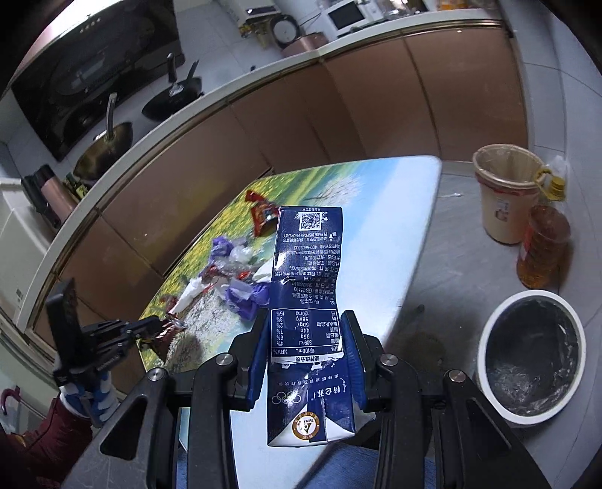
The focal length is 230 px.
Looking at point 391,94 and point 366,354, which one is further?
point 391,94

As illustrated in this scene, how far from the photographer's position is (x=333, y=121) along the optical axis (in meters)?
1.01

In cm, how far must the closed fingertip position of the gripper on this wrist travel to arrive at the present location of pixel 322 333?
2.3

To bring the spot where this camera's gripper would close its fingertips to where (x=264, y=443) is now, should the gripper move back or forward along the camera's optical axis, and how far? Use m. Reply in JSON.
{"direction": "forward", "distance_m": 0.045}

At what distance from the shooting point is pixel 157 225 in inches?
24.56

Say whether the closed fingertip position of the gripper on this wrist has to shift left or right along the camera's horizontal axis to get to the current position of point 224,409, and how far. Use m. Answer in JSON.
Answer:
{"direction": "left", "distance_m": 0.025}

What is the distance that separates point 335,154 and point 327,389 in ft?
3.75

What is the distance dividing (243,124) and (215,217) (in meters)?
0.36

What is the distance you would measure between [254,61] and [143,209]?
4.333 feet

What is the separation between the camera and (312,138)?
954 mm

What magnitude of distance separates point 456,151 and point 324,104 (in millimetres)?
670

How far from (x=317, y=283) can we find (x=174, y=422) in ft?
0.31

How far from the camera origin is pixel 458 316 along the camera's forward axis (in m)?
0.56

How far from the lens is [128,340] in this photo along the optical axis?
20.2 cm

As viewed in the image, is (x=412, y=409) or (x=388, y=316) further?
(x=388, y=316)

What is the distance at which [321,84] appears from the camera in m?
0.91

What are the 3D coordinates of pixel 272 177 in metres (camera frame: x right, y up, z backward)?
(-0.098, 0.230, -0.653)

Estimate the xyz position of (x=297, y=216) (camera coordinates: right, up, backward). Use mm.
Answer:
(-5, 23, -135)

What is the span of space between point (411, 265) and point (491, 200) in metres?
0.58

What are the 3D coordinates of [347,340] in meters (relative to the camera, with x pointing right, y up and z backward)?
(0.019, -0.038, -0.100)

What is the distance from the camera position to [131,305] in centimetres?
60.1

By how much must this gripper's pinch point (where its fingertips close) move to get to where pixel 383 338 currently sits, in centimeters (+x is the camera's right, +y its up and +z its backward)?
(7.2, -4.1, -7.2)

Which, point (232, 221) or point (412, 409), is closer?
point (412, 409)

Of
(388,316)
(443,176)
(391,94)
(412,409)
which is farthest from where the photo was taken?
(443,176)

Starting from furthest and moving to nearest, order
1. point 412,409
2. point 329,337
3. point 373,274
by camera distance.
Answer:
point 373,274
point 329,337
point 412,409

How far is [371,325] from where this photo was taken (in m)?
0.22

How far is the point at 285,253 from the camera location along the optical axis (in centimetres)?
12.7
